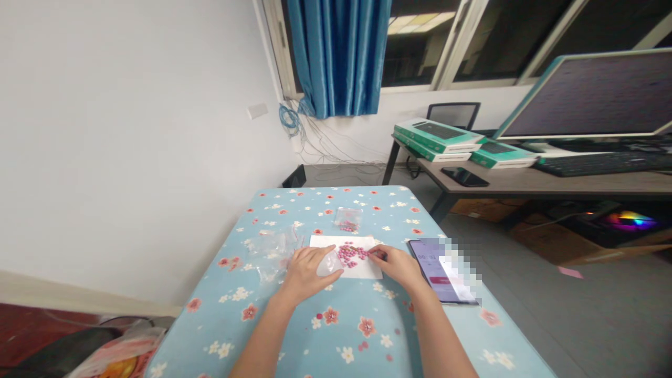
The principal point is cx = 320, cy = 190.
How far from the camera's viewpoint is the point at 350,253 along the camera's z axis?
410mm

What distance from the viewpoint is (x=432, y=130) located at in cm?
82.6

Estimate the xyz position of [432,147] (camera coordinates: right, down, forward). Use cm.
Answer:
(49.7, -25.3, 74.5)

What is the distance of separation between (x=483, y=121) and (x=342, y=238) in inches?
84.21

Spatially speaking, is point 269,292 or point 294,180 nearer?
point 269,292

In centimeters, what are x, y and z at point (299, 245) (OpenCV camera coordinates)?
(-5.6, 19.1, 43.3)

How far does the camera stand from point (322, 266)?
35.6 centimetres

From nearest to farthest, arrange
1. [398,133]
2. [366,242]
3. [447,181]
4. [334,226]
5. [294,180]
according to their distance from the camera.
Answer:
[366,242]
[334,226]
[447,181]
[398,133]
[294,180]

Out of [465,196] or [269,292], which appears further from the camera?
[465,196]

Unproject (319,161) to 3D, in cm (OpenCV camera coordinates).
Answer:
(-2.2, -51.3, 225.0)

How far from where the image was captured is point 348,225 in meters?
0.484

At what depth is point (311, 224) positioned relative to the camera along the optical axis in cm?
50.8

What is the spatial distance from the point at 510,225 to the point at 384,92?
1784 millimetres

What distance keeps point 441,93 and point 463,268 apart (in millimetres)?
2167

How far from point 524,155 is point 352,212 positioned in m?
0.701

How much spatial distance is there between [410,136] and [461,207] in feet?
3.028

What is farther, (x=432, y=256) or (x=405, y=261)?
(x=432, y=256)

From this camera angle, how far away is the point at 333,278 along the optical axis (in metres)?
0.316

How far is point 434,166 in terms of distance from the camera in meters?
0.679

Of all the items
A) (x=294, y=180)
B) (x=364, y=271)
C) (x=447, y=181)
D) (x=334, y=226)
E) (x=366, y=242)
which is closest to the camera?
(x=364, y=271)

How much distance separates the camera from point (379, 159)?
218.9cm

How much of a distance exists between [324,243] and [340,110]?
1736mm

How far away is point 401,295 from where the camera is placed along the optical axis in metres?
0.328
